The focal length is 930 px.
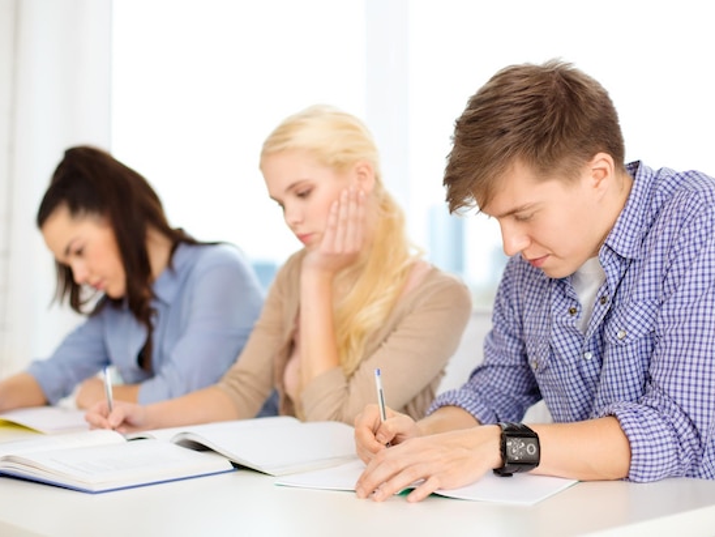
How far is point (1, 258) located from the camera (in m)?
3.22

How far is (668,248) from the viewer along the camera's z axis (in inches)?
49.6

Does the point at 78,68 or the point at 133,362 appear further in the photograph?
the point at 78,68

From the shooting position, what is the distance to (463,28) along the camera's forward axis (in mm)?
2695

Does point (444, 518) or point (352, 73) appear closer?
point (444, 518)

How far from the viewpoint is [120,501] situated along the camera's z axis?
41.8 inches

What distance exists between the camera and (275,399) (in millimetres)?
2361

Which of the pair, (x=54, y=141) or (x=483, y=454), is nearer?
(x=483, y=454)

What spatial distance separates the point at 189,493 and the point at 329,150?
0.97m

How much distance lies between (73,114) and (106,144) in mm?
159

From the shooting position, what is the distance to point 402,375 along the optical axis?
1.75m

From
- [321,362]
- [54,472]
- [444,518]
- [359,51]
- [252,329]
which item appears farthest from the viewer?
[359,51]

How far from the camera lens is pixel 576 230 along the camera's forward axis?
4.31 feet

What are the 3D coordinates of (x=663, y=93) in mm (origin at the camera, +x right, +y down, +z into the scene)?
(678, -387, 2071)

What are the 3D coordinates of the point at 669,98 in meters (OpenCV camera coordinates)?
(0.69, -0.37, 2.06)

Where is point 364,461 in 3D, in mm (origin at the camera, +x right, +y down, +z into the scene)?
(10, 266, 1281)

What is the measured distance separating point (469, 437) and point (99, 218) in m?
1.45

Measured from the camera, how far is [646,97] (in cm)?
210

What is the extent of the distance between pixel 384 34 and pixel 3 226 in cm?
148

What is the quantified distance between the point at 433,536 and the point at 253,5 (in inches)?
109

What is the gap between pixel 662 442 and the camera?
114 cm

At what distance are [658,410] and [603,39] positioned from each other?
127cm

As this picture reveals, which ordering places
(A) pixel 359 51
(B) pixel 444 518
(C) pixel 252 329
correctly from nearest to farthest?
(B) pixel 444 518
(C) pixel 252 329
(A) pixel 359 51
